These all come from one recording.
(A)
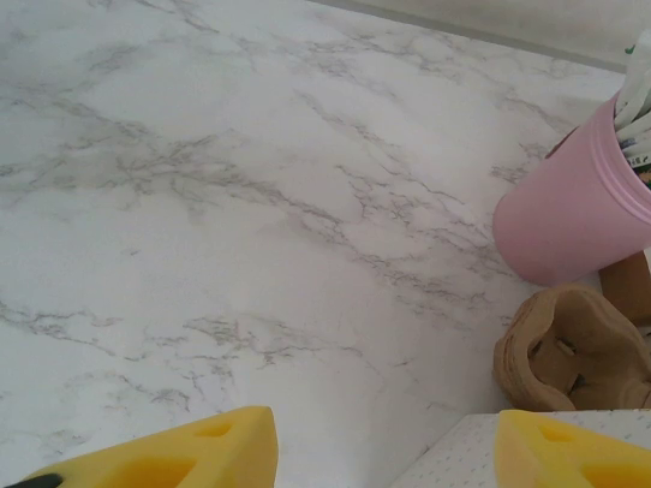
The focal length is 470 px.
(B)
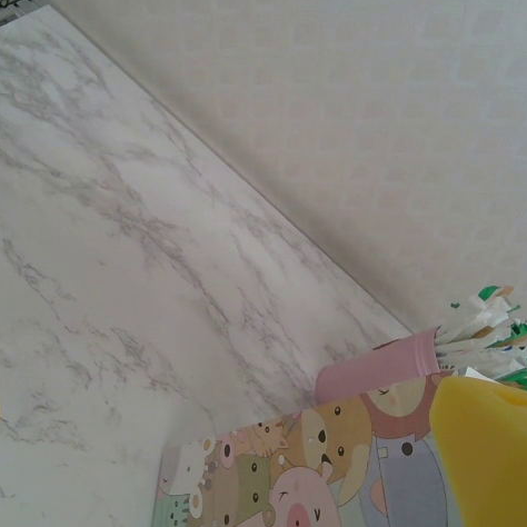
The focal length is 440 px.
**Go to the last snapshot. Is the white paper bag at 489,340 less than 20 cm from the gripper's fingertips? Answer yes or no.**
no

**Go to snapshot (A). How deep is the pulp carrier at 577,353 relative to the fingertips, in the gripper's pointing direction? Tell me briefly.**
About 24 cm.

